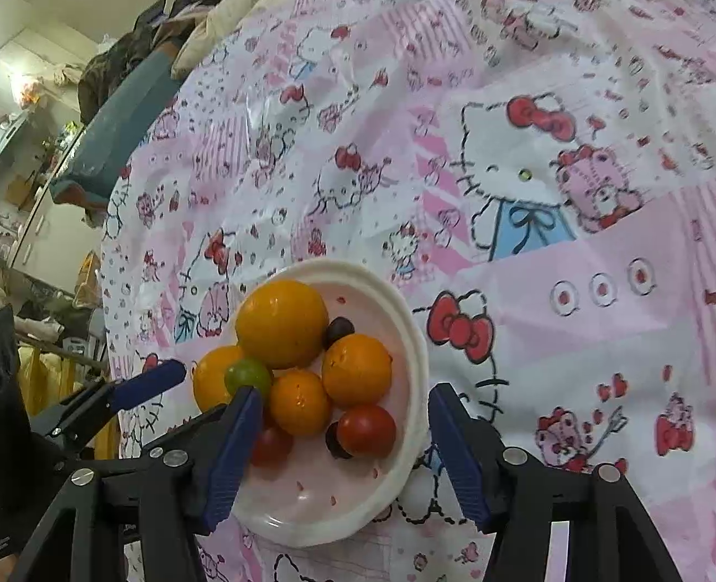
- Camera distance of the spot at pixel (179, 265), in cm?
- ~37.4cm
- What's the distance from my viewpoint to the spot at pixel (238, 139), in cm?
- ~40.7cm
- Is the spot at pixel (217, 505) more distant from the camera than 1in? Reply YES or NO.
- YES
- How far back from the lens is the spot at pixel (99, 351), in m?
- ~1.571m
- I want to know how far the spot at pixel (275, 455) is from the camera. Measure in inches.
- ~8.3in
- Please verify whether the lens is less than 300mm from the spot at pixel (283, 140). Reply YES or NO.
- NO
